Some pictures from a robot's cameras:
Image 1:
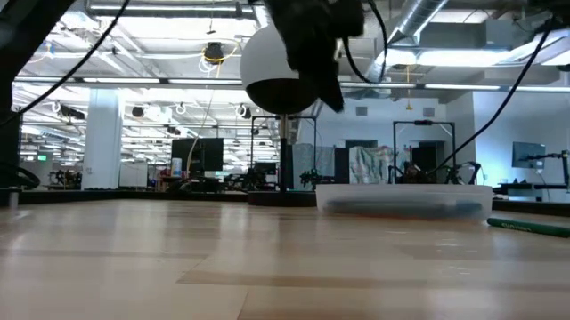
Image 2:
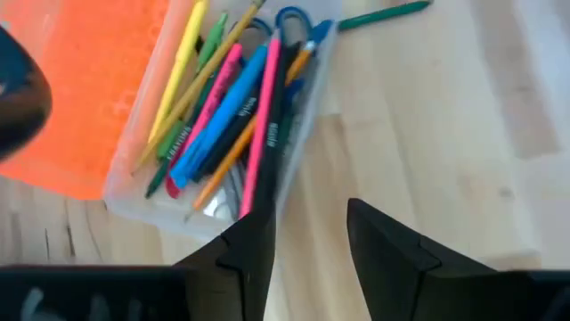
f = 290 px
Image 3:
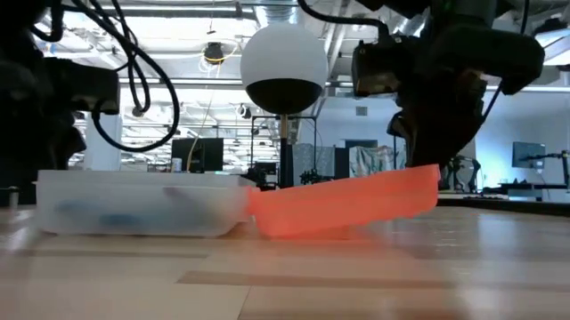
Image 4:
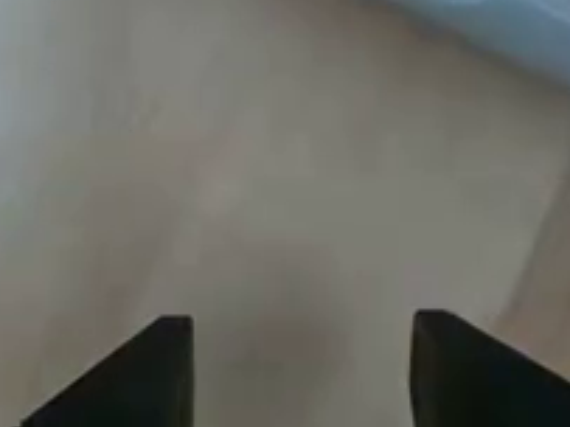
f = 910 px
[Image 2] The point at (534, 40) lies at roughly 10.1 in from the camera.
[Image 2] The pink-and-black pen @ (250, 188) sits 9.0 in from the camera.
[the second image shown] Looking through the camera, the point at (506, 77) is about 10.0 in away.
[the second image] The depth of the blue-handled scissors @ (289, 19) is 10.1 in.
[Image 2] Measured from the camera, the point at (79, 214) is 10.0 in away.
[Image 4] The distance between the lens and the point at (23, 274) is 4.5 in.
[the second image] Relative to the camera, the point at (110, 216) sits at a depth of 10.0 in.
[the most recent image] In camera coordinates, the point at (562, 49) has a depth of 4.8 in.
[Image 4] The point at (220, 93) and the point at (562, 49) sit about 1.8 in from each other.
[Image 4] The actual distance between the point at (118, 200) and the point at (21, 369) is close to 1.0 in.
